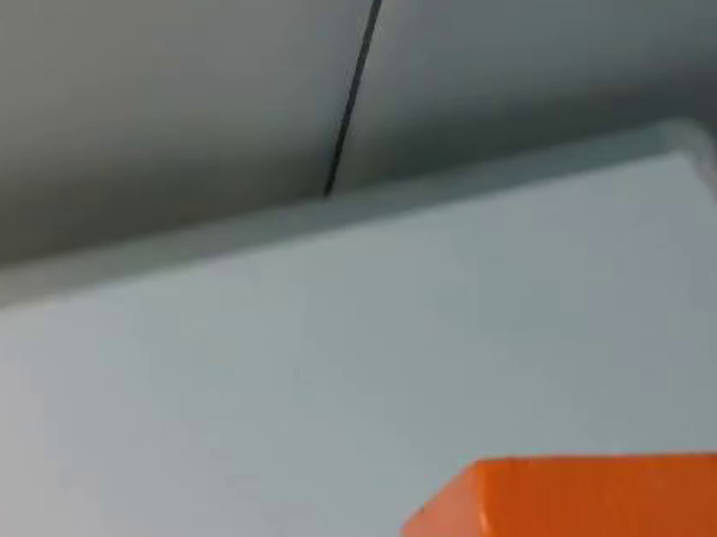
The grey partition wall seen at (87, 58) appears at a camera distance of 40 cm.
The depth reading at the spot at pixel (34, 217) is 47 cm.
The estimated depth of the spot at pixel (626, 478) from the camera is 11 cm.
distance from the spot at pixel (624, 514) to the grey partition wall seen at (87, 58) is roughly 34 cm
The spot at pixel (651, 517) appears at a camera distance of 11 cm.
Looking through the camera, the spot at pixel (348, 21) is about 43 cm away.
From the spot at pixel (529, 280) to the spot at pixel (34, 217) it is 23 cm.
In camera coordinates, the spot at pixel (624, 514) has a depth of 11 cm.
